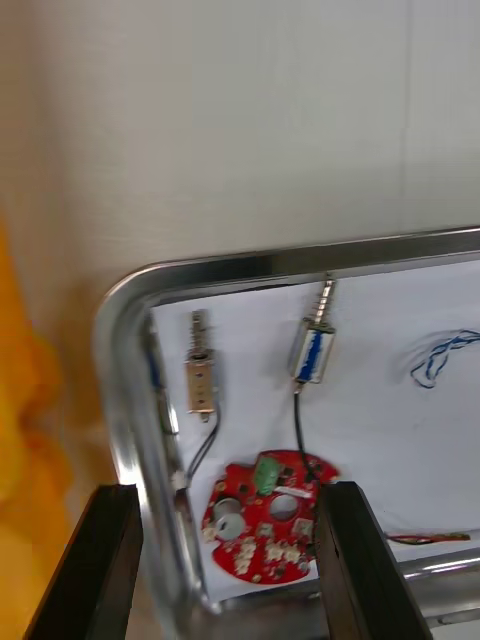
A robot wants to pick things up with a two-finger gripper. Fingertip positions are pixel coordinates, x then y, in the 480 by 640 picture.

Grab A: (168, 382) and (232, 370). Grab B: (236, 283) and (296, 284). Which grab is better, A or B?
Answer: A

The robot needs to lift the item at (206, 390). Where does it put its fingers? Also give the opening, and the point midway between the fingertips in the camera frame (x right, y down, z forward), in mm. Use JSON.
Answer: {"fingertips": [[166, 377], [234, 373]], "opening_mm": 36, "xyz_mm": [-16, 35, 209]}

